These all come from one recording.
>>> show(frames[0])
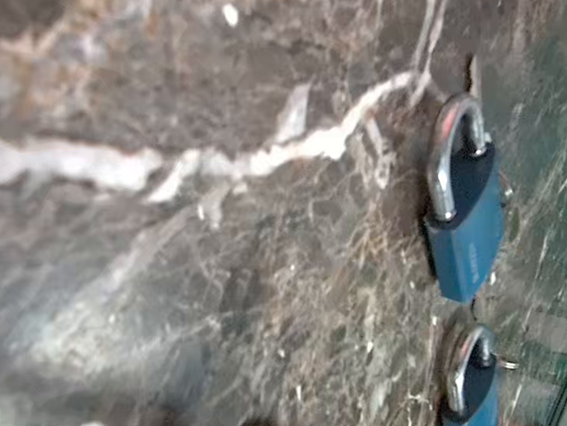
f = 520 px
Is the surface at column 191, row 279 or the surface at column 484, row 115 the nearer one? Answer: It's the surface at column 191, row 279.
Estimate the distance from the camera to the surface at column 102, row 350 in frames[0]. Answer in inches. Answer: That's 3.0 inches.
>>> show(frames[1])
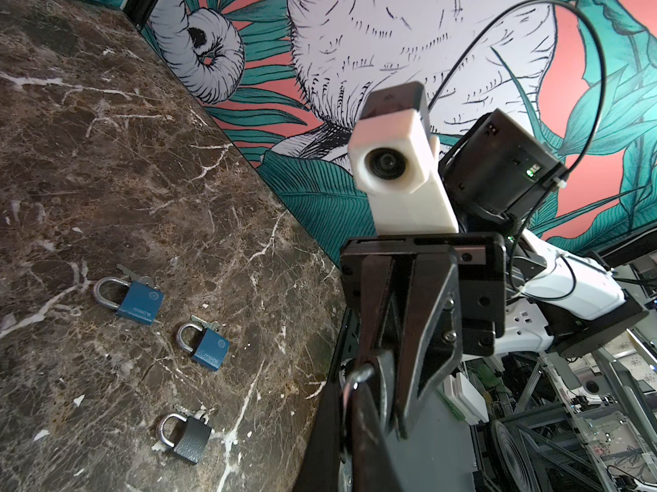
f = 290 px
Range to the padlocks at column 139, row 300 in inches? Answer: 12.8 inches from the camera.
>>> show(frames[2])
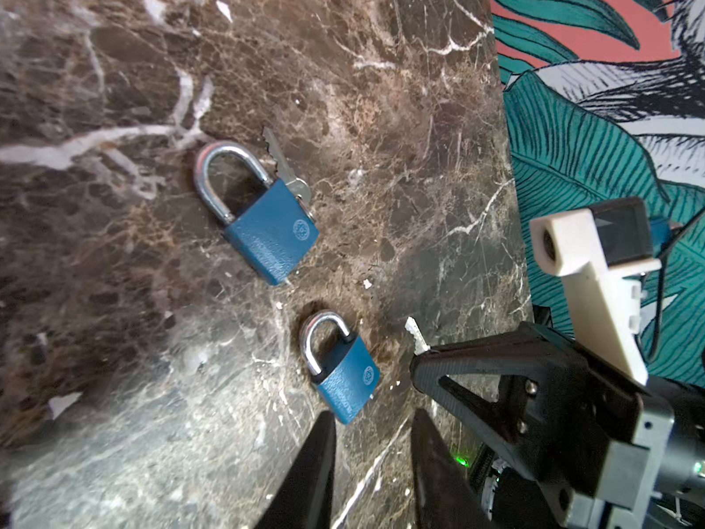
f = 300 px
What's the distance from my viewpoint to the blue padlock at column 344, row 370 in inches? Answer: 6.8 inches.
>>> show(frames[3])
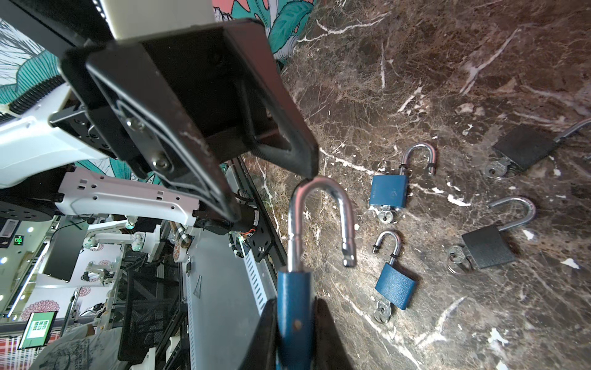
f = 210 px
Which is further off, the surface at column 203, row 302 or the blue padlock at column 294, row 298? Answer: The surface at column 203, row 302 is farther.
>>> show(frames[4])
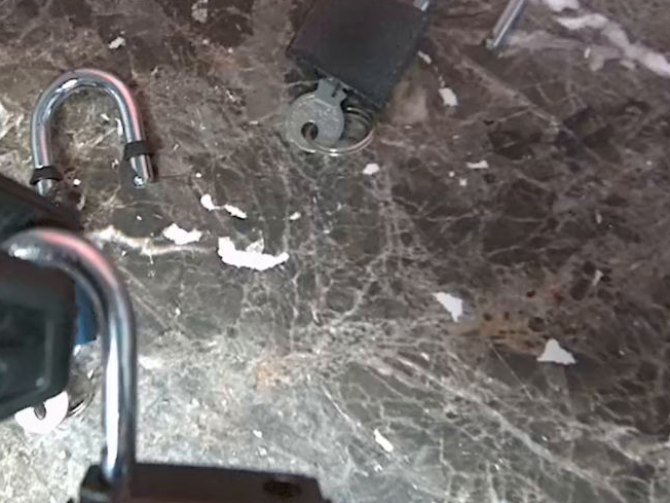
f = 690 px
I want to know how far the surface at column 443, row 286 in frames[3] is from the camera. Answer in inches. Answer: It's about 8.5 inches away.
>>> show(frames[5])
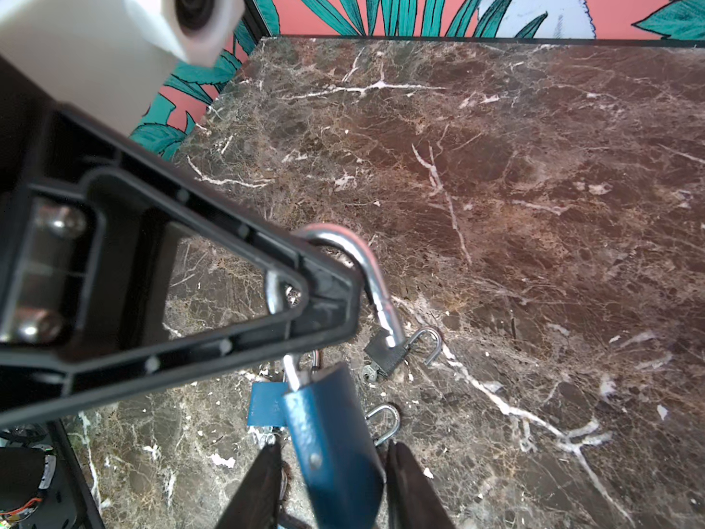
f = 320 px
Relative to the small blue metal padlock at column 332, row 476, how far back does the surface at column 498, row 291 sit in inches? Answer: 8.8 inches more distance.
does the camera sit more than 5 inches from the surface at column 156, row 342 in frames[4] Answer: Yes
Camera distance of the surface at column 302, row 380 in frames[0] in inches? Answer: That's 4.9 inches.
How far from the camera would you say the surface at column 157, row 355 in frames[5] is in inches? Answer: Roughly 2.6 inches.
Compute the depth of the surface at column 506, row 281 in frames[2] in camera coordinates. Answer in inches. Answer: Maybe 14.9 inches.
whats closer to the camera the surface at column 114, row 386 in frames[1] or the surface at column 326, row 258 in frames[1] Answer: The nearer one is the surface at column 114, row 386 in frames[1].
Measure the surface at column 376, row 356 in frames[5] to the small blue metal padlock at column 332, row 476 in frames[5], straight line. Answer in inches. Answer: My estimate is 8.8 inches.
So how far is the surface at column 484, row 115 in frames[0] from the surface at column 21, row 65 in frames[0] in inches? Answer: approx 6.8 inches
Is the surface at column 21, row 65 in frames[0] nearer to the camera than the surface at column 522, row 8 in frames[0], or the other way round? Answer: The surface at column 21, row 65 in frames[0], it seems.
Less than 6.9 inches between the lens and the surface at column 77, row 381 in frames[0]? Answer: Yes
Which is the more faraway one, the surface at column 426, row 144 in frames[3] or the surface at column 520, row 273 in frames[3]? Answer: Probably the surface at column 426, row 144 in frames[3].
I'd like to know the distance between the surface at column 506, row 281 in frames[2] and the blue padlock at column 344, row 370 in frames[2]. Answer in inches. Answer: The distance is about 11.6 inches.
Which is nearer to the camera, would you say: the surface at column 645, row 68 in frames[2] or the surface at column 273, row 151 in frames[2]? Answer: the surface at column 273, row 151 in frames[2]
